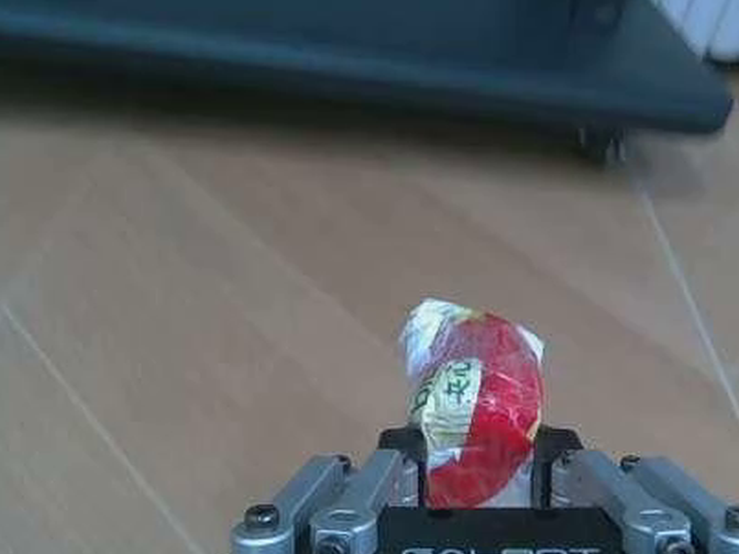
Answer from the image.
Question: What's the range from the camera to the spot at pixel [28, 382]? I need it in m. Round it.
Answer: 0.36 m

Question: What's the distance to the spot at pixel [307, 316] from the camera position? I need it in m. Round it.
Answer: 0.41 m

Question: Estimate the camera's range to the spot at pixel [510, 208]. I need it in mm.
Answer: 523 mm

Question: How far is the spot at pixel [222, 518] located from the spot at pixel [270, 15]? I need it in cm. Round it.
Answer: 36 cm

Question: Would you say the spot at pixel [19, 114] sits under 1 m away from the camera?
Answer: yep

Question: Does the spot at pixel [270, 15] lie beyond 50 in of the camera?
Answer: nope

